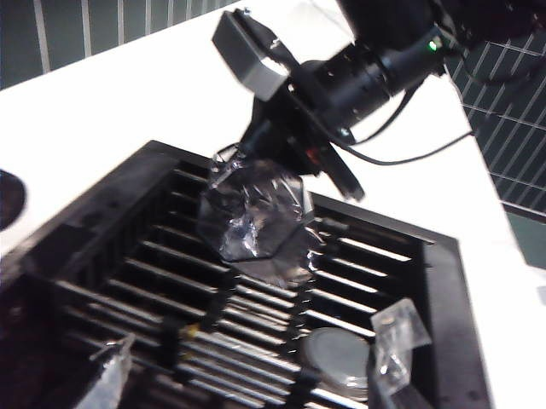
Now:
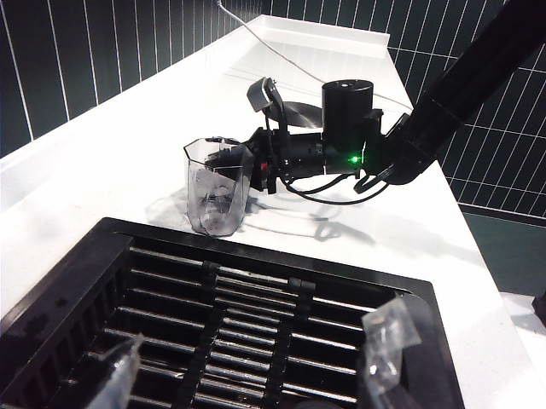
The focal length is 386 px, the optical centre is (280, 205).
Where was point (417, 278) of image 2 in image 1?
[445, 234]
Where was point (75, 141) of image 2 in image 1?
[125, 66]
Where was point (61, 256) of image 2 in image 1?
[111, 167]
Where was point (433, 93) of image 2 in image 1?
moved
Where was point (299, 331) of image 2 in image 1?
[326, 269]
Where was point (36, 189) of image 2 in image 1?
[86, 106]
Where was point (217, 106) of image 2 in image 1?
hidden
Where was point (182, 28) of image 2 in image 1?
out of view
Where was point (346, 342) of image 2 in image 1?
[369, 285]
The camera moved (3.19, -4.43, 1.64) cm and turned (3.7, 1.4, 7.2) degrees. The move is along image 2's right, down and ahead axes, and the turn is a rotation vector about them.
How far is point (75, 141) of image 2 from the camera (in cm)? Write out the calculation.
Match in image 1: (125, 66)
Lens distortion: small
With the camera's turn undone = (125, 66) rotated by (-3.7, -1.4, -7.2) degrees = (102, 113)
Disparity in y = 113 - 141 = -28 px
Pixels from centre = 113 - 205 = -92 px
Depth = (focal length * move down - pixels from centre * move ahead) / disparity = (386 * (-4.43) - (-92) * 1.64) / (-28) = (-1709.98 - (-150.88)) / (-28) = -1559.1 / (-28) = 55.7 cm
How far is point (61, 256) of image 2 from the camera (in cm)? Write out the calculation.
Match in image 1: (111, 167)
Lens distortion: small
With the camera's turn undone = (111, 167) rotated by (-3.7, -1.4, -7.2) degrees = (98, 214)
Disparity in y = 214 - 256 = -42 px
Pixels from centre = 214 - 205 = 9 px
Depth = (focal length * move down - pixels from centre * move ahead) / disparity = (386 * (-4.43) - 9 * 1.64) / (-42) = (-1709.98 - 14.76) / (-42) = -1724.74 / (-42) = 41.1 cm
